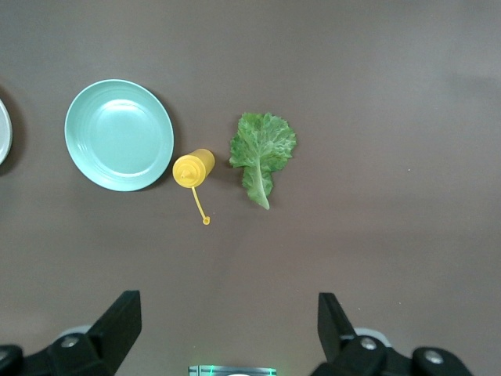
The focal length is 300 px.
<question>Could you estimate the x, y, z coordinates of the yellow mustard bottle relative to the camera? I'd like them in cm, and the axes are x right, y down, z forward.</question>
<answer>(-8.3, -2.9, 42.3)</answer>
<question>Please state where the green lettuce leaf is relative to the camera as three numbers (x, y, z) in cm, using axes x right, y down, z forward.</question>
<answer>(1.7, -7.2, 54.7)</answer>
